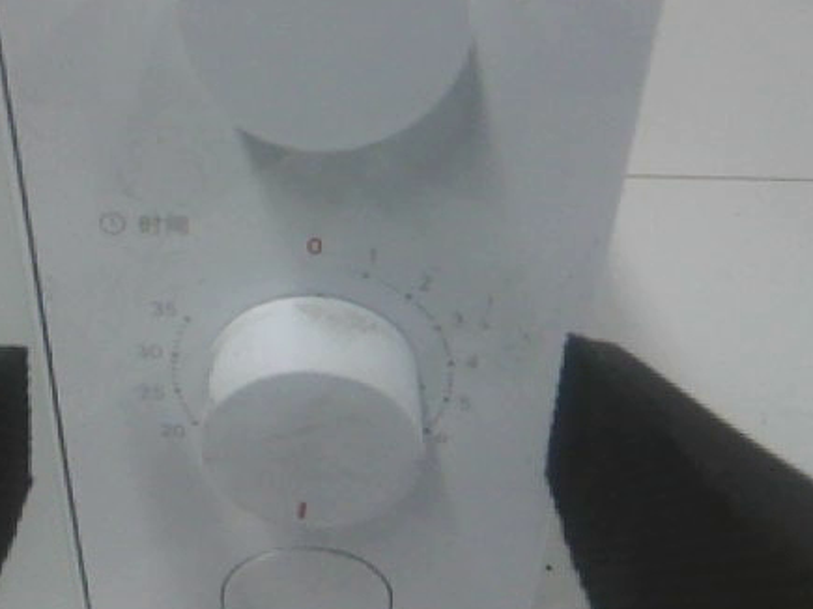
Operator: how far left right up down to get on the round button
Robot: right 0.2 in, down 3.1 in
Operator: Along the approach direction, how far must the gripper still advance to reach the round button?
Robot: ~1.9 in
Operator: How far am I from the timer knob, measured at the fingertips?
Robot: ~1.0 in
